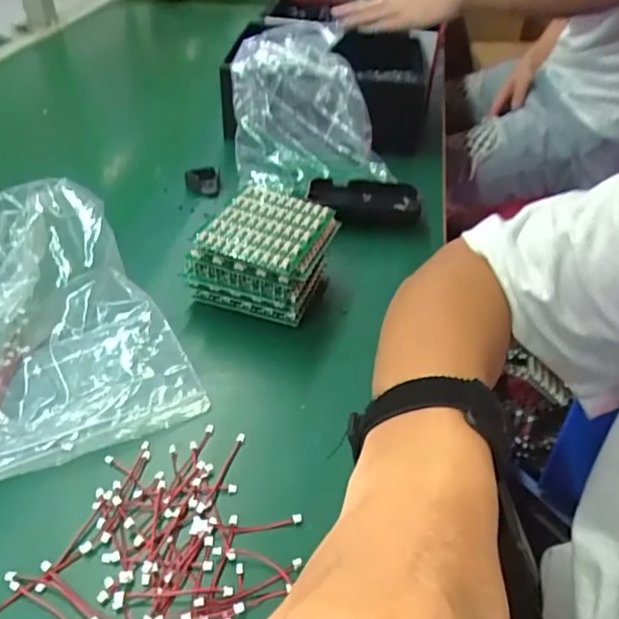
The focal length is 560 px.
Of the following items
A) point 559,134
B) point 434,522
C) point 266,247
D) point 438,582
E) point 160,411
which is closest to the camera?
point 438,582

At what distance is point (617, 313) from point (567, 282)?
0.029 meters

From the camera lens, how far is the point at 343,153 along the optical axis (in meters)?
0.592

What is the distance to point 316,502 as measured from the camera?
0.323m

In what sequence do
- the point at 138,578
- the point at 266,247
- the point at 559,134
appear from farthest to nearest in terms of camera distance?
the point at 559,134, the point at 266,247, the point at 138,578

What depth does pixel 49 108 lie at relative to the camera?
111.1 centimetres

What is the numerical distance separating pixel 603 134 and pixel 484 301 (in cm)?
96.1

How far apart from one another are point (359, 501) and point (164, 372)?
8.74 inches

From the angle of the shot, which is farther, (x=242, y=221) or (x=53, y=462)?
(x=242, y=221)

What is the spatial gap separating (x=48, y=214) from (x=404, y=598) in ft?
1.190

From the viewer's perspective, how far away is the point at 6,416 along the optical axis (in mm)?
353

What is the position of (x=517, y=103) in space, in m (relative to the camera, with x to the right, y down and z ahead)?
(0.442, -0.439, 1.183)

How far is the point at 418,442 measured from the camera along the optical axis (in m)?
0.221

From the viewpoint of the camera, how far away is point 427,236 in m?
0.527

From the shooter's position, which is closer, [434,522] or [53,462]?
[434,522]

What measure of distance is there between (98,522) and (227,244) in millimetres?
202

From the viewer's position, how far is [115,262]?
45.7 cm

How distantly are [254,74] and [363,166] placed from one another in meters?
0.174

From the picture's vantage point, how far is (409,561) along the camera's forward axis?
16.7cm

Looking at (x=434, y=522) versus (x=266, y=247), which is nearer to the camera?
(x=434, y=522)

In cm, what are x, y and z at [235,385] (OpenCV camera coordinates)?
(-5.2, 5.3, 39.2)

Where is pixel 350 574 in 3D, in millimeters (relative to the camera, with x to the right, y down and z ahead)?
(12, 78, 164)

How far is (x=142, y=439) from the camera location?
35.4 cm
